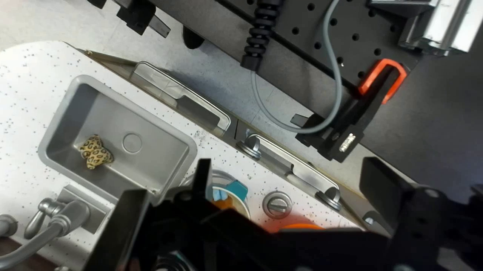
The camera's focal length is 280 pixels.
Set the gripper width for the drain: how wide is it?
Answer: About 4.0 cm
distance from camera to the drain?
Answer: About 57.1 cm
